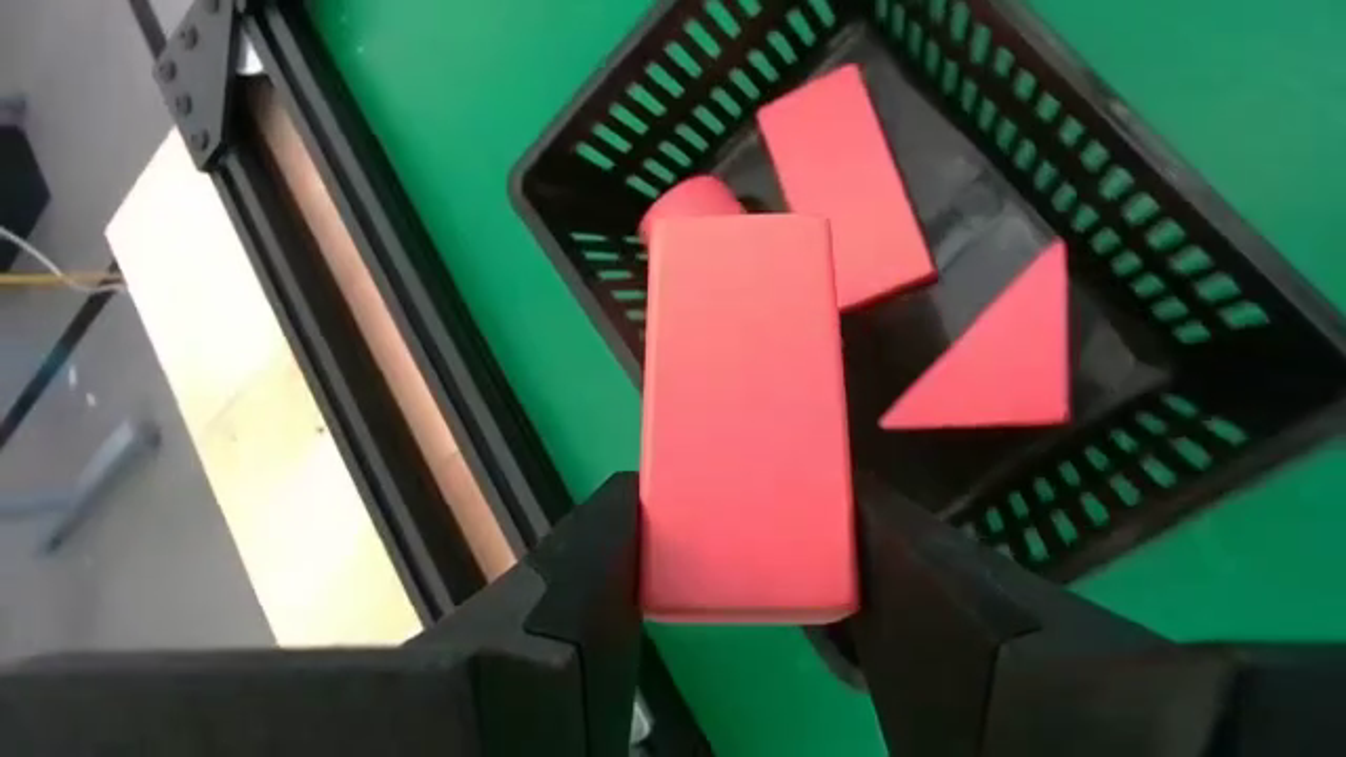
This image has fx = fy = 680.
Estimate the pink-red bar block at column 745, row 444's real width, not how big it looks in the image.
approximately 2.8 cm
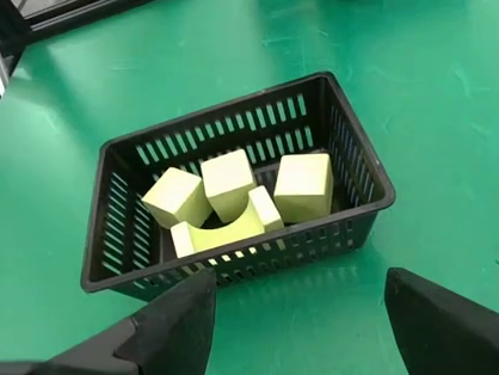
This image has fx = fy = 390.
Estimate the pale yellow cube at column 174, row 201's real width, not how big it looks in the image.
approximately 3.8 cm
